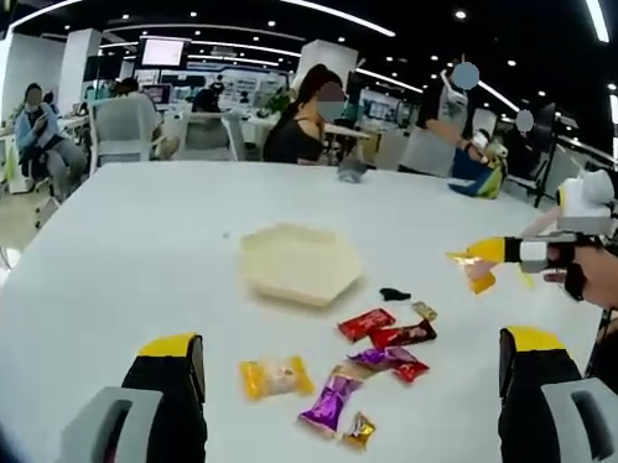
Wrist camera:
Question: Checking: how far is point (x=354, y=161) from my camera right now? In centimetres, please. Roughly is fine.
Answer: The depth of point (x=354, y=161) is 99 cm.

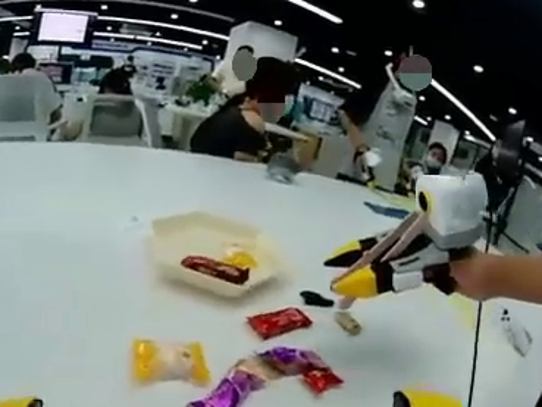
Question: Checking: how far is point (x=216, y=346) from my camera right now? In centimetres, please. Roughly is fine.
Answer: The depth of point (x=216, y=346) is 30 cm.

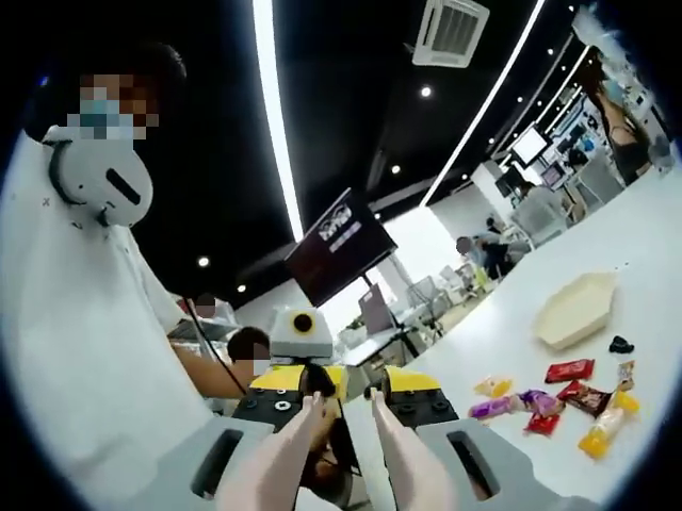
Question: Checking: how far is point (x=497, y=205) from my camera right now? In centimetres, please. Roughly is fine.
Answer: The depth of point (x=497, y=205) is 487 cm.

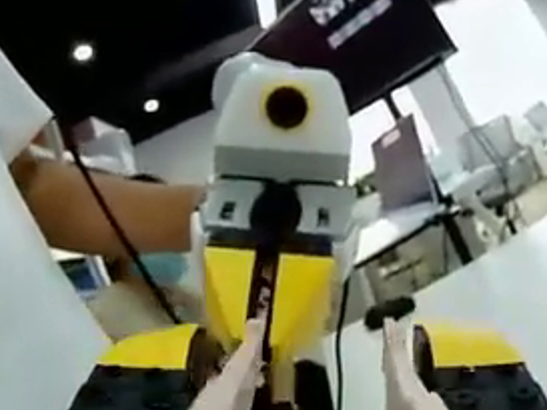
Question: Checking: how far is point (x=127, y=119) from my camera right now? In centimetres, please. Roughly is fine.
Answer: The depth of point (x=127, y=119) is 442 cm.

